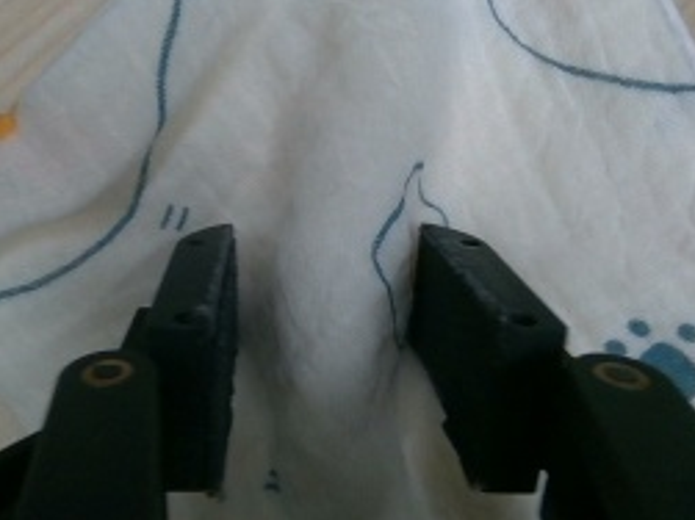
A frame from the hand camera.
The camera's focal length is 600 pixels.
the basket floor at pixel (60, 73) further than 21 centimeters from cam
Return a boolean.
No basket floor in this image.

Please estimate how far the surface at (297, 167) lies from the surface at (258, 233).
1.2 centimeters.

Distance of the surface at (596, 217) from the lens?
10.2 centimeters.

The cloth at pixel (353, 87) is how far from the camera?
9.6 centimeters.

